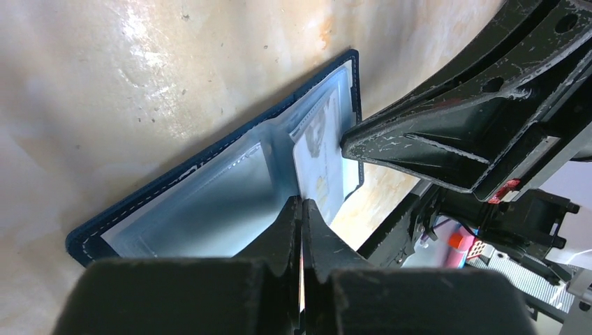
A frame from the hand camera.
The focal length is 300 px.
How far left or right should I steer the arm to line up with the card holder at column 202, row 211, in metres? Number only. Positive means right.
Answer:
-0.039
